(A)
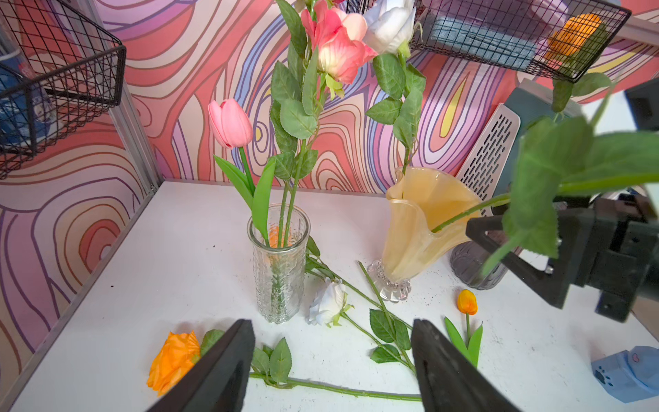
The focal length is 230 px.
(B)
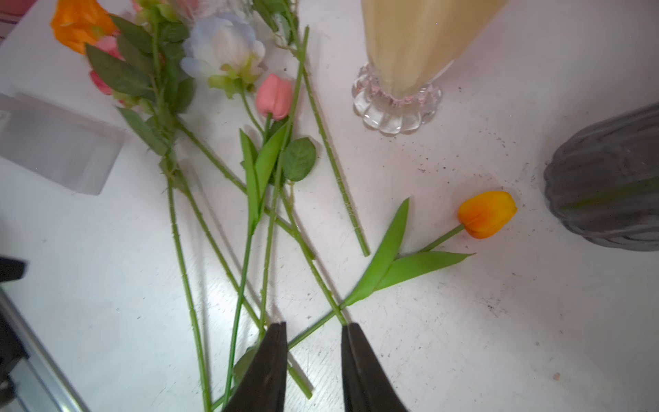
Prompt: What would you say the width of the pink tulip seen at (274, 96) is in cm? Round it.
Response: 4

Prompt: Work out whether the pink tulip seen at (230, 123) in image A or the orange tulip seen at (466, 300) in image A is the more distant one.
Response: orange tulip

